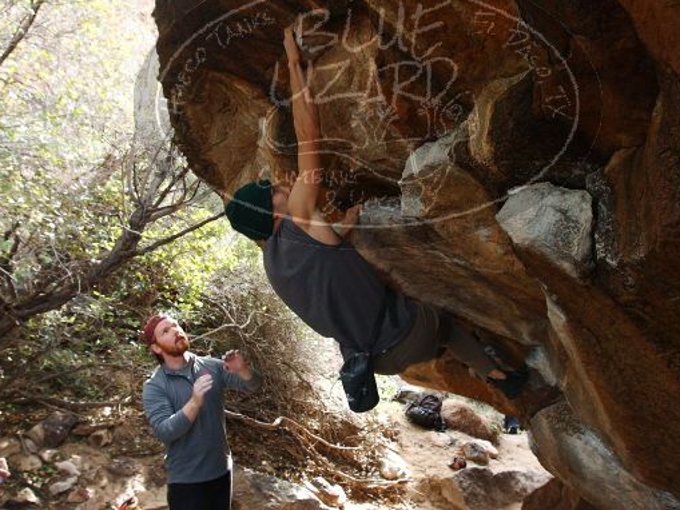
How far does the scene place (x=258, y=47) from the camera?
12.4 ft

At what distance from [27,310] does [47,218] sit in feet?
2.87

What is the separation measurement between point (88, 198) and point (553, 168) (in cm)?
480

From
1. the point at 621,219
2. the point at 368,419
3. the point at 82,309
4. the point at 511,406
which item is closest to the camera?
the point at 621,219

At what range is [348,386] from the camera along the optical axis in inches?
127

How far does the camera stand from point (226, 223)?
7324 mm

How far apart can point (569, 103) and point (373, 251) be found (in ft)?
5.75

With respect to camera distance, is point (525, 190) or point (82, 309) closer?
point (525, 190)

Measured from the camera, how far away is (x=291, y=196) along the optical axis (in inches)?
115

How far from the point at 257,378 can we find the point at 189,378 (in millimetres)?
393

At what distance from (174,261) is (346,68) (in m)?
3.85

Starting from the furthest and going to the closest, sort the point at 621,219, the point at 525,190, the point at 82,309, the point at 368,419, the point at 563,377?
1. the point at 368,419
2. the point at 82,309
3. the point at 563,377
4. the point at 525,190
5. the point at 621,219

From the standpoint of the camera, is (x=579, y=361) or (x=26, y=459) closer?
(x=579, y=361)

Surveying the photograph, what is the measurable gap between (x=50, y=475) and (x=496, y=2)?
4996mm

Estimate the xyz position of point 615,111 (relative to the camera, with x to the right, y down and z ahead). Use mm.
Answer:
(1019, -532, 2210)

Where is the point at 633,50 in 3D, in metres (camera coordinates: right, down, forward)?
(1.02, -0.71, 2.06)

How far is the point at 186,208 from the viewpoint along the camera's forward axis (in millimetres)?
6668

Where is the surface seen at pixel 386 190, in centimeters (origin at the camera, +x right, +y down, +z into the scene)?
(31, -43, 404)

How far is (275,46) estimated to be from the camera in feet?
12.4

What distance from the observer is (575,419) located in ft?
12.5

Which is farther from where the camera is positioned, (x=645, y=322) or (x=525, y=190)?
(x=525, y=190)

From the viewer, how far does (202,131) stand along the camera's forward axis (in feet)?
14.8

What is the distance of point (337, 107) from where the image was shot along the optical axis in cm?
369
